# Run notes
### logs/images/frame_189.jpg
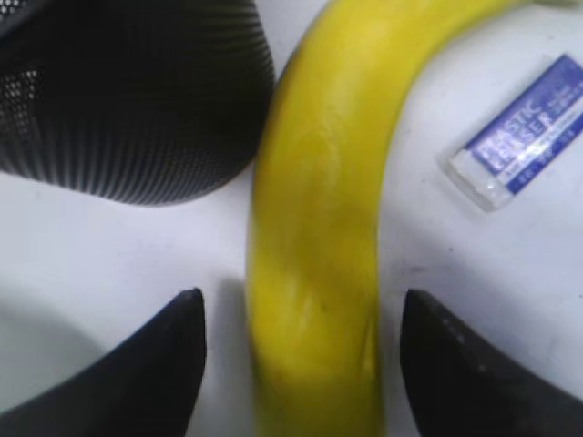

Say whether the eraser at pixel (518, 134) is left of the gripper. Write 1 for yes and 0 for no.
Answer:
0
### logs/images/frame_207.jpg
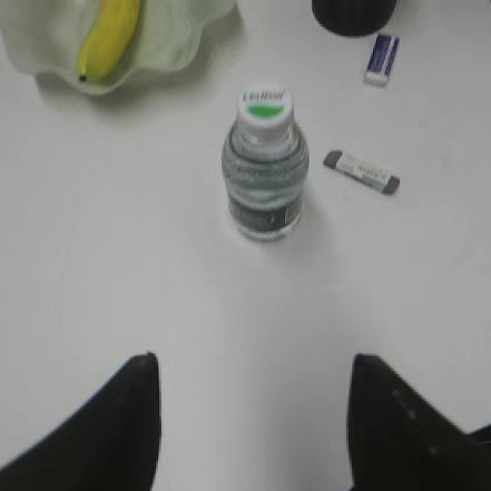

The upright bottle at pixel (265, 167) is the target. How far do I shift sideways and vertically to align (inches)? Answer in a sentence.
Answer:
To line the gripper up with the upright bottle at pixel (265, 167), it should move 0.4 inches right and 0.1 inches up.
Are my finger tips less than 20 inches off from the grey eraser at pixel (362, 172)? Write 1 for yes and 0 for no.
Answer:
1
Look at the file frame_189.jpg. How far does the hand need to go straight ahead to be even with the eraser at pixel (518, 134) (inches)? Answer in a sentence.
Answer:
Ignoring sideways offset, the eraser at pixel (518, 134) is ahead of the fingertips along the approach axis by 1.2 inches.
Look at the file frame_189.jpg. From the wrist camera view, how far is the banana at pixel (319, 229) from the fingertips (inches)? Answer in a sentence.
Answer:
The banana at pixel (319, 229) lies roughly 1.3 inches from the fingertips.
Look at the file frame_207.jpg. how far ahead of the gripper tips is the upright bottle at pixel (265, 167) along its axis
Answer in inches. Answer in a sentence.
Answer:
Looking down the gripper's axis, the fingertips are behind the upright bottle at pixel (265, 167) by 8.7 inches.
